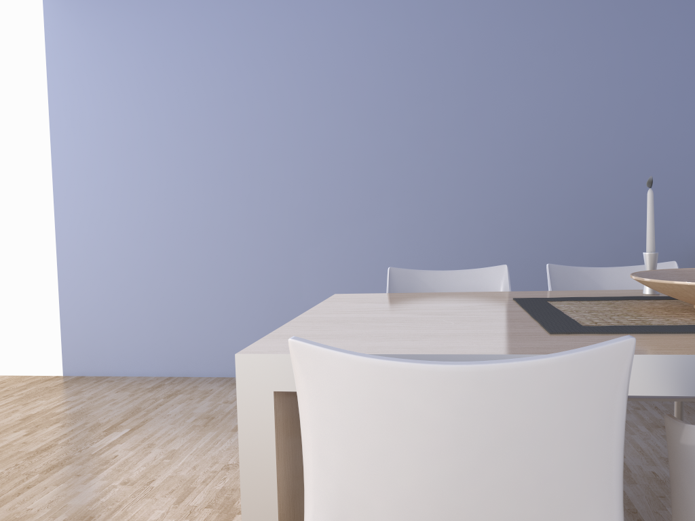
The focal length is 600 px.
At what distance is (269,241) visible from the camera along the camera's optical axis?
3.85 meters

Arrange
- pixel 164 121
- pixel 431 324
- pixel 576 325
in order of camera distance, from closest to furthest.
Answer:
pixel 576 325 < pixel 431 324 < pixel 164 121

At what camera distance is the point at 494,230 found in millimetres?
3629

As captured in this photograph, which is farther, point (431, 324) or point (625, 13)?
point (625, 13)

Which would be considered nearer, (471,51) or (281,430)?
(281,430)

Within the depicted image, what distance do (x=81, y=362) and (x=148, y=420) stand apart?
1318 mm

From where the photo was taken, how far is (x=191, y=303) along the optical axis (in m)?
3.96

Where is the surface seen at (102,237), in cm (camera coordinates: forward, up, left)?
(403, 16, 164)

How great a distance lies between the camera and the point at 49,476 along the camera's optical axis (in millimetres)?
2377

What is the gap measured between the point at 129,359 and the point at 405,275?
2523 mm

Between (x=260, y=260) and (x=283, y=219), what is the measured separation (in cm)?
30

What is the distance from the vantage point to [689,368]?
3.14ft

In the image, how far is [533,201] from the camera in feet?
11.8

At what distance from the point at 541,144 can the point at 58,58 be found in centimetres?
318

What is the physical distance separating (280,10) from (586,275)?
8.52 ft

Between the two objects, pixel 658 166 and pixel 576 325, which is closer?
pixel 576 325

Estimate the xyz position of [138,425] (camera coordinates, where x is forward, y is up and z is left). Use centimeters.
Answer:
(299, -82, 104)

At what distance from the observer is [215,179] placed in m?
3.89

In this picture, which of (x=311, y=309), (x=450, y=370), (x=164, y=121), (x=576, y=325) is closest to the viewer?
(x=450, y=370)

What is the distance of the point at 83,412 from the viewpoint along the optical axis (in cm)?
325

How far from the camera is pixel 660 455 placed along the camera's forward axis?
7.87ft

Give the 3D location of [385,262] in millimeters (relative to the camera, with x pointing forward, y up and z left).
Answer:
(3743, -11, -234)

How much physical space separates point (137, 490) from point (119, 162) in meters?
2.43
